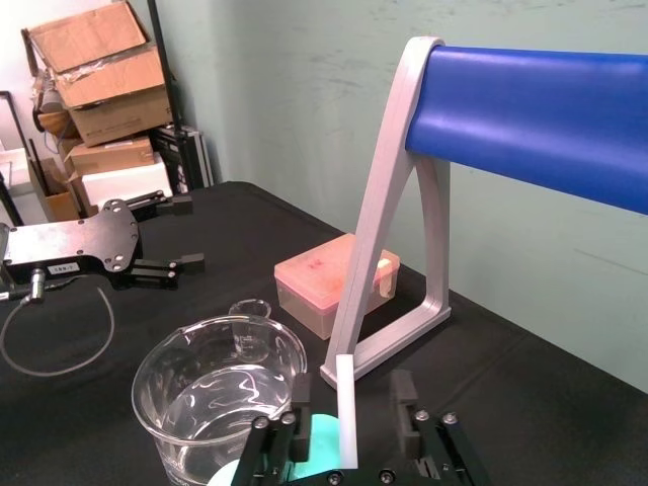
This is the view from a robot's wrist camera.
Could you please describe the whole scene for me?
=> A black-covered table stands beside a pale green wall, with a clear glass beaker, a plastic box with a pinkish lid and a grey frame attached to a wide blue piece on it. Dark gripper fingers reach in from the bottom edge, and another robot gripper with a cable is on the left. Cardboard boxes are stacked in the background.
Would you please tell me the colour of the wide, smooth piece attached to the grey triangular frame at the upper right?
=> It is blue.
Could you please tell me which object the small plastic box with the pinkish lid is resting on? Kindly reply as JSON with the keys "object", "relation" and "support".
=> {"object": "plastic box with pinkish lid", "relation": "on", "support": "black-covered table"}
Check whether the distance from the camera to point [444, 112] exceeds 20 inches.
=> Nope.
Distance of the rod at [346, 430] from the lens?
=> That's 6.3 inches.
How far from point [444, 112] is the rod at [346, 430]?
=> About 7.9 inches, straight-line.
